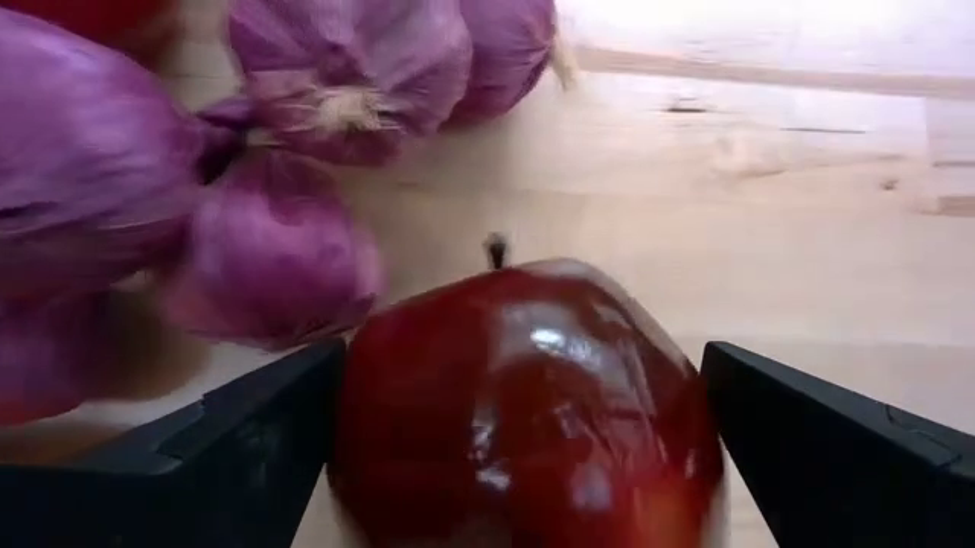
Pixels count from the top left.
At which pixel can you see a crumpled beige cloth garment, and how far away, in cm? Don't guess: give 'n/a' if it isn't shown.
n/a

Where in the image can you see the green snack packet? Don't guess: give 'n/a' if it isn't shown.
n/a

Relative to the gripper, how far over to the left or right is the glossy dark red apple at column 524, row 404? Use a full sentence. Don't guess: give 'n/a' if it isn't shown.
Measured sideways from the fingers, the position of the glossy dark red apple at column 524, row 404 is 0.5 cm to the left.

